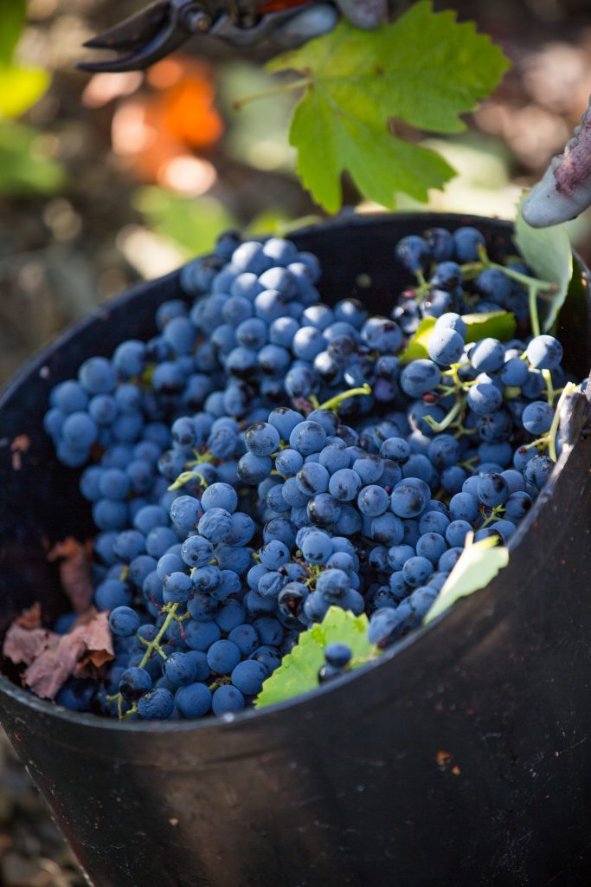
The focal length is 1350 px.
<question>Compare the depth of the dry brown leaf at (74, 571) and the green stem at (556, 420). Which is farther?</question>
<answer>dry brown leaf</answer>
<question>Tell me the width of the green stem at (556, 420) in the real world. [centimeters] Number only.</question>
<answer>0.3</answer>
